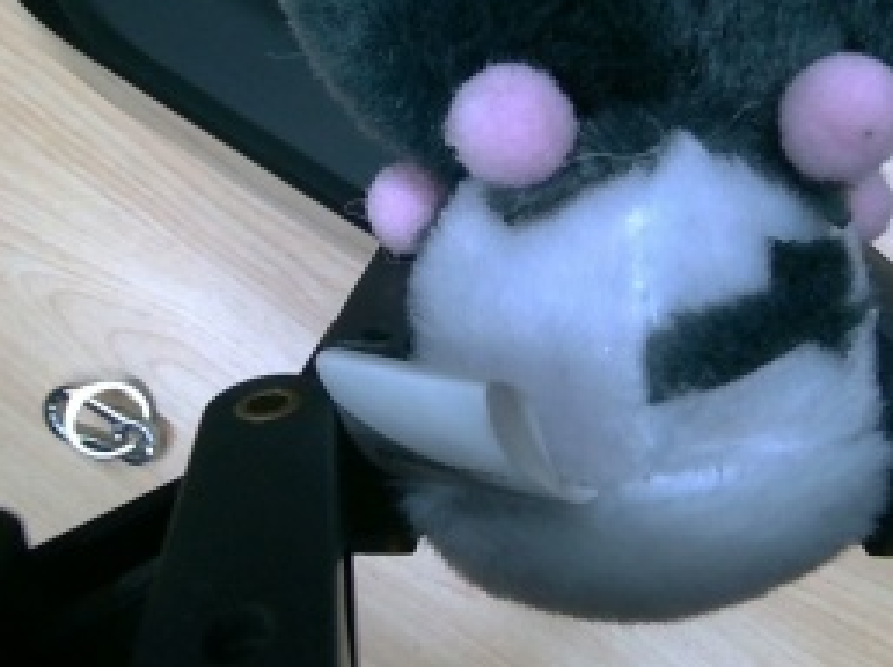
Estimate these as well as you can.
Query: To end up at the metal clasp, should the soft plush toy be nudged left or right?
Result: left
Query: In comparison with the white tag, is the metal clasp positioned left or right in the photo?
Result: left
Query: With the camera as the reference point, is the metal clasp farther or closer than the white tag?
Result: farther
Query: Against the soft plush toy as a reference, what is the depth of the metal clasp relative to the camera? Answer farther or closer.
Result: farther
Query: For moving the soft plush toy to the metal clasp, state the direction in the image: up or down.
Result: down
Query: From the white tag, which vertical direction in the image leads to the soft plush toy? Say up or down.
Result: up
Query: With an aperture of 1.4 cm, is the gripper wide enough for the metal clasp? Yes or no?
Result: No
